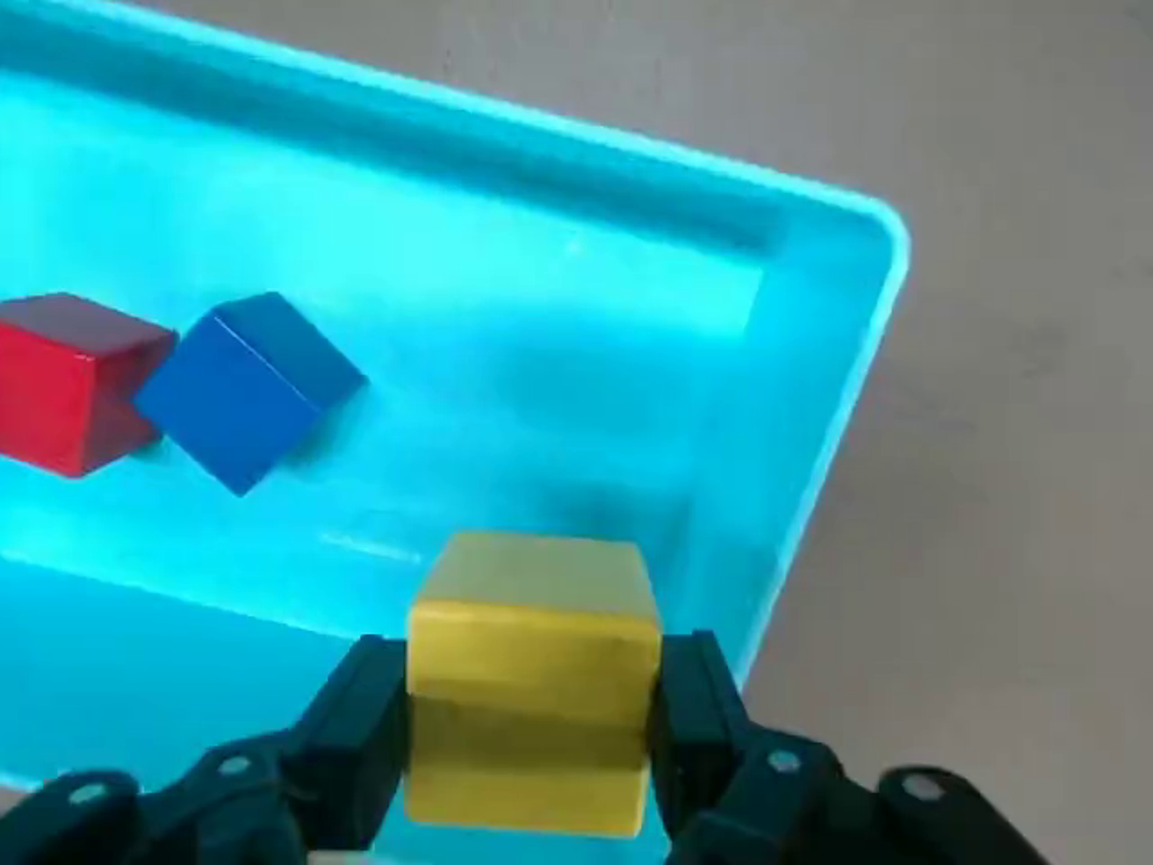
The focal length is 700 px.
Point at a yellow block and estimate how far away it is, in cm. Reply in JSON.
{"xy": [535, 696], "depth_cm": 12.6}
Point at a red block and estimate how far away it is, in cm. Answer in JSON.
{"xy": [71, 384], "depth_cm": 23.6}
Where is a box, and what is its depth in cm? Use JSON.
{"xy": [833, 427], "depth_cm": 18.1}
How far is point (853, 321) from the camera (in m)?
0.181
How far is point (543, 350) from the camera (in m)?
0.277
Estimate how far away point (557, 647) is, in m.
0.124
